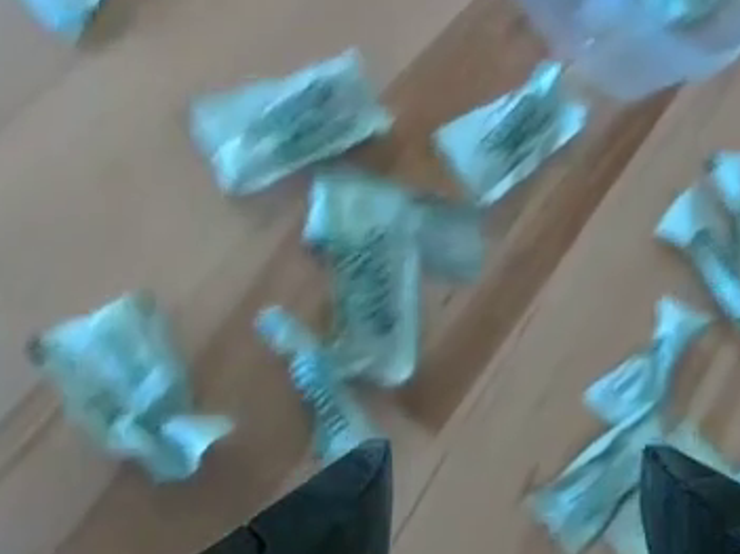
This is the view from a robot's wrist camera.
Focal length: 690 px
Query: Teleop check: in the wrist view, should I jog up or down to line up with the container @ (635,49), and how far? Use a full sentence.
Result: The gripper's vertical error to the container @ (635,49), expressed in its own frame, is 82 mm up.
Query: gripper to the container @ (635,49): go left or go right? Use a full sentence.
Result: With the gripper as reference, the container @ (635,49) sits to the right.
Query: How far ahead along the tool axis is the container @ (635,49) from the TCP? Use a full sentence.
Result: The along-axis distance from the fingertips to the container @ (635,49) works out to 219 mm.
